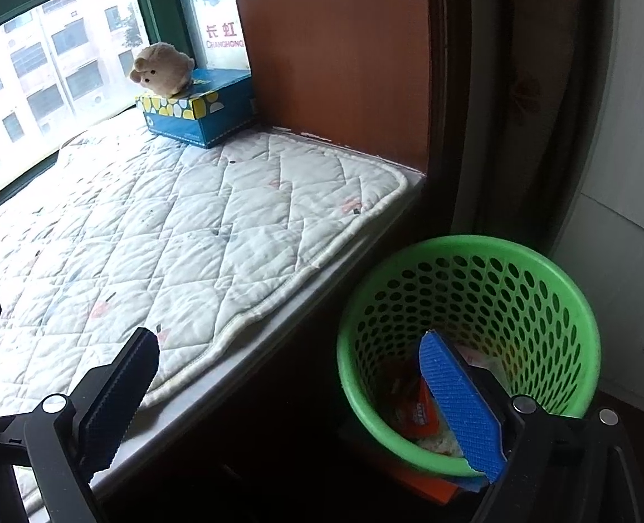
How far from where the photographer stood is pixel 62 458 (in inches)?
1.81

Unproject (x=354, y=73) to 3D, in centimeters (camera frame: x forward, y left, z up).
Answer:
(36.4, -4.3, 22.1)

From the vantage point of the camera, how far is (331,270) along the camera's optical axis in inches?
12.35

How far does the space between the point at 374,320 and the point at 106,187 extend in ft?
1.510

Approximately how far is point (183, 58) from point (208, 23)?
36.8 cm

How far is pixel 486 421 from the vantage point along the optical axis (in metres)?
0.071

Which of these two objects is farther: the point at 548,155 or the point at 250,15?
the point at 548,155

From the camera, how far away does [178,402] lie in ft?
0.772

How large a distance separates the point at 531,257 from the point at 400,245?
6.43 inches

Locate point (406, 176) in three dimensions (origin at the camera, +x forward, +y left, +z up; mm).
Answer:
(392, -102, 100)

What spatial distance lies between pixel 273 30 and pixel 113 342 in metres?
0.431

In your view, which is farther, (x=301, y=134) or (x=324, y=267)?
(x=301, y=134)

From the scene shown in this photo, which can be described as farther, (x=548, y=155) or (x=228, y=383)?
(x=548, y=155)

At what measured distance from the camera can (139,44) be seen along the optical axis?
679 mm

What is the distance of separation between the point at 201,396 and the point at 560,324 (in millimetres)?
367

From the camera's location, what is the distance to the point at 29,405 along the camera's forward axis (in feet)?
0.720

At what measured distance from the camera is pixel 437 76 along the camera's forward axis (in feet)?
1.004

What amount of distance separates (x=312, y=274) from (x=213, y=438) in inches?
7.02

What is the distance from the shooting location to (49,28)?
471 mm

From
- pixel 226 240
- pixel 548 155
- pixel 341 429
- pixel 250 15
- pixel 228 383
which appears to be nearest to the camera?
pixel 228 383

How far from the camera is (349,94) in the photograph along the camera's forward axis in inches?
15.34

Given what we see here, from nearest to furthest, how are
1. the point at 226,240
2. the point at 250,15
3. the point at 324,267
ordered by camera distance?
the point at 324,267 < the point at 226,240 < the point at 250,15

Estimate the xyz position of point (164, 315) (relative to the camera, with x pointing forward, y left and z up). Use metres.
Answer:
(0.287, 0.142, -0.051)
